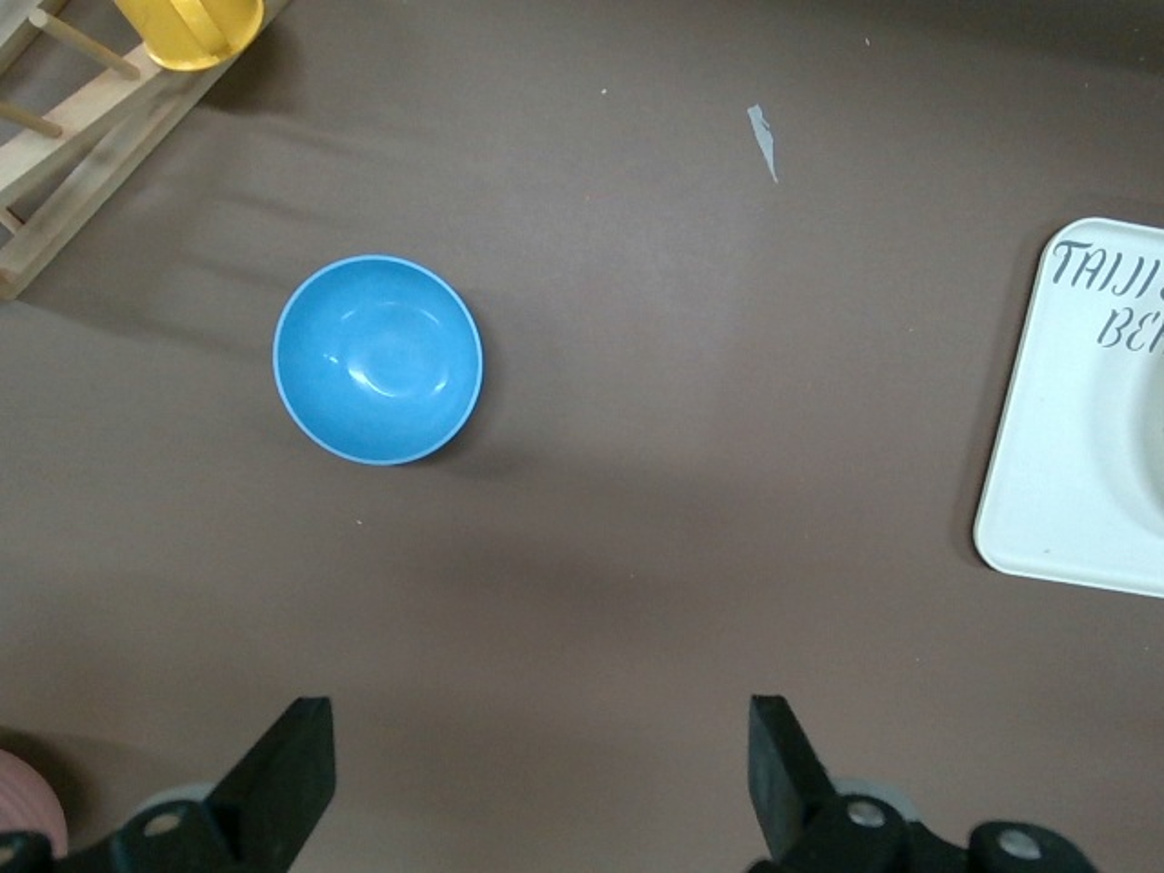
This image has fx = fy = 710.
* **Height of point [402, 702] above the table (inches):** 0.0
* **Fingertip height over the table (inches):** 14.2
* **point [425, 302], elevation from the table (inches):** 0.9
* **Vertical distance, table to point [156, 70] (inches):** 2.1
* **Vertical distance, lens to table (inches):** 20.2
